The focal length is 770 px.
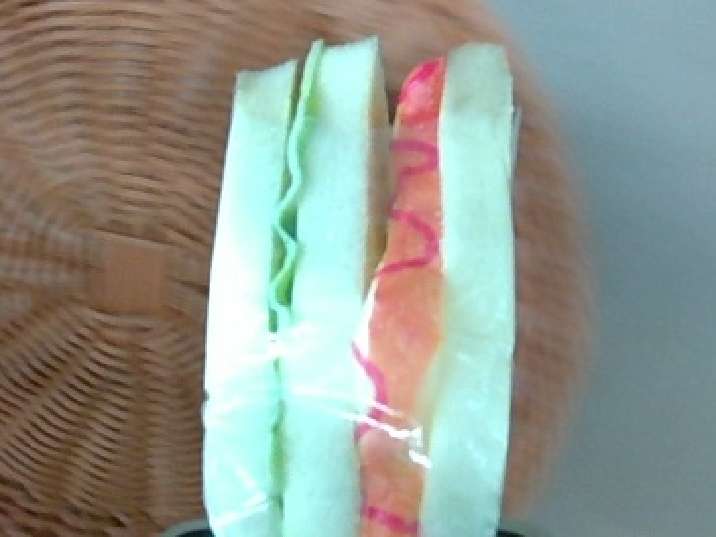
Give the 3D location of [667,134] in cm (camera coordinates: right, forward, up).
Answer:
(11.1, 26.3, 4.8)

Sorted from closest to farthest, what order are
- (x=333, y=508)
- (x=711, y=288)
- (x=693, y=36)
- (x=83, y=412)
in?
(x=333, y=508), (x=693, y=36), (x=711, y=288), (x=83, y=412)

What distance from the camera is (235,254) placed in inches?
4.53

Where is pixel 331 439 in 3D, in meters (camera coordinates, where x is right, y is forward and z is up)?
(-0.003, 0.106, -0.023)

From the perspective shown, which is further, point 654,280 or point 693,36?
point 654,280

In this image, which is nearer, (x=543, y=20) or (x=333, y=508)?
(x=333, y=508)

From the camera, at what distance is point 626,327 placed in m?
0.288

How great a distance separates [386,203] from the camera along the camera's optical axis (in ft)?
0.381

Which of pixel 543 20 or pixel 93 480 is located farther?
pixel 93 480

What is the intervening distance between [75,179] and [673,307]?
8.78 inches

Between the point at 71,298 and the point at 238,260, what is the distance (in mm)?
191

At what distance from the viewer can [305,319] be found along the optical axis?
11.0cm

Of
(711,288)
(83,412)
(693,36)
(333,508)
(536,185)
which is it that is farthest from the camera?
(83,412)

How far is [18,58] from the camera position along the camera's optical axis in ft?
0.847

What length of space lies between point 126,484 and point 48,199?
0.380ft

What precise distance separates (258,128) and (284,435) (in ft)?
0.156

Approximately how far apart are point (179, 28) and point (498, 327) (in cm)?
18.5

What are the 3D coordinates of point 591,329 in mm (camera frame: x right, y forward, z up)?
(90, 289, -24)

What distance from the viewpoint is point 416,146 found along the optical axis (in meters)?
0.117

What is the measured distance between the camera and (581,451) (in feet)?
1.005

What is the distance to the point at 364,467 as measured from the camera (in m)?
0.105

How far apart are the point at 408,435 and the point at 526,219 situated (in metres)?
0.126

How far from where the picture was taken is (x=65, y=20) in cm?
25.3
